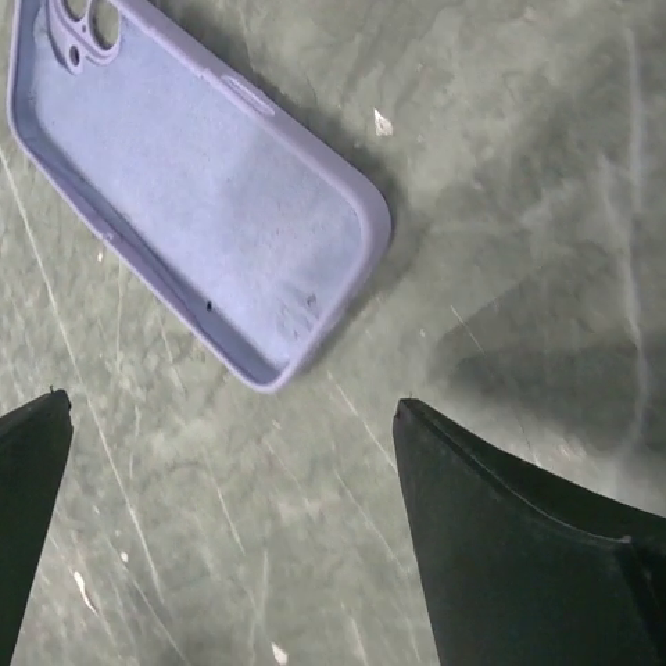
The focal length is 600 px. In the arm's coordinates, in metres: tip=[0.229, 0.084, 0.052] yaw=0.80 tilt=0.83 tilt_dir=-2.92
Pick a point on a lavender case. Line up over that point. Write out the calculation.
Lavender case: at (239, 215)
Where the gripper would land: (321, 351)
Error right in the image ~ -0.032 m
Error up in the image ~ 0.034 m
Image right, in the arm's axes = (cos(yaw), sin(yaw)) = (cos(0.80), sin(0.80)) = (0.697, 0.717)
Image up, in the arm's axes = (-sin(yaw), cos(yaw)) = (-0.717, 0.697)
Move = error right * image right + error up * image up = -0.032 * (0.697, 0.717) + 0.034 * (-0.717, 0.697) = (-0.047, 0.001) m
Goal = tip + move = (0.229, 0.084) + (-0.047, 0.001) = (0.182, 0.085) m
Distance to move = sqrt((-0.047)**2 + 0.001**2) = 0.047 m
Lined up before the move (within 0.02 m)? 0.047 >= 0.02, so no
